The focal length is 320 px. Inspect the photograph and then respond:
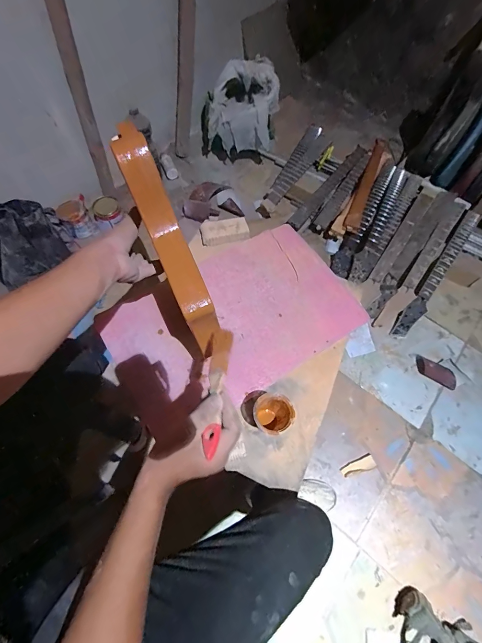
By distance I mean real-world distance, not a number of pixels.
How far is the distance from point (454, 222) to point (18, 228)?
1585 mm

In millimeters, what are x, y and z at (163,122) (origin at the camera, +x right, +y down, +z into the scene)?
(-343, -883, 1399)

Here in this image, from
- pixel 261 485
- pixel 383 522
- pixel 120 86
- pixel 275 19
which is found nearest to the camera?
pixel 261 485

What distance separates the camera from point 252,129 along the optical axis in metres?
1.311

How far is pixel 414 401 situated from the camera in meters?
1.059

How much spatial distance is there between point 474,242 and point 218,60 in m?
1.483

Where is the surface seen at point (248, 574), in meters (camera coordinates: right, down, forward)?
(0.011, 0.337, 0.421)

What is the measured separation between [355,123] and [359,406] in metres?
1.517

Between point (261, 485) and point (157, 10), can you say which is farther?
point (157, 10)

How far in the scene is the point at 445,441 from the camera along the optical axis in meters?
1.007

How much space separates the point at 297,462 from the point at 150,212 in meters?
0.505

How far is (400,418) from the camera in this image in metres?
1.031

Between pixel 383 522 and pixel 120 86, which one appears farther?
pixel 120 86

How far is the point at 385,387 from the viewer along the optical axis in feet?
3.532

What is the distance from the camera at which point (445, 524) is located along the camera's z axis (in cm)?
91.6

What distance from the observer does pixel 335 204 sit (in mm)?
1316

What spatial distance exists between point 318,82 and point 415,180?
0.796 meters

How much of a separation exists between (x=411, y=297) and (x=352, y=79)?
4.075ft

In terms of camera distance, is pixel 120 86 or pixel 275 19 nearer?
pixel 120 86

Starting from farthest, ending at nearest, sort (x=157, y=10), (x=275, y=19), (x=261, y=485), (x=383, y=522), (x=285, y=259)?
(x=275, y=19) > (x=157, y=10) > (x=383, y=522) > (x=285, y=259) > (x=261, y=485)

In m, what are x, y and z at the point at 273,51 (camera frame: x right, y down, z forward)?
(0.168, -1.384, 1.616)

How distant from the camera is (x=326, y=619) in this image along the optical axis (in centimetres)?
81.4

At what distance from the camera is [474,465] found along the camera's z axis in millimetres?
969
